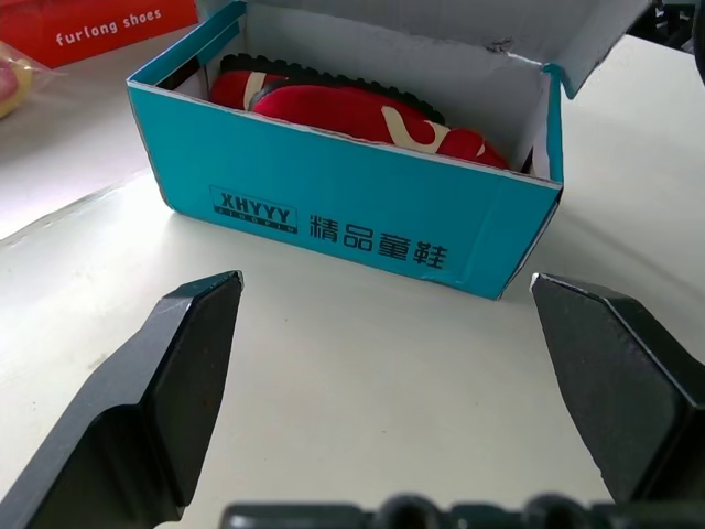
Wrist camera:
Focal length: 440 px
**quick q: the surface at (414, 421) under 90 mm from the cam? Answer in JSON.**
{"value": false}

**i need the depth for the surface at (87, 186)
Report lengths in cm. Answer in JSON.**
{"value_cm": 27.8}

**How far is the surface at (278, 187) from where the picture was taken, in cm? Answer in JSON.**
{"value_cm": 22.0}

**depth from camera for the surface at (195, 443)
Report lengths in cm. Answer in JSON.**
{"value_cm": 7.4}

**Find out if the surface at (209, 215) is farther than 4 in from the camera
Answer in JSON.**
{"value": true}

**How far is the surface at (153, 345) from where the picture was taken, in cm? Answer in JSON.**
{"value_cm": 6.8}

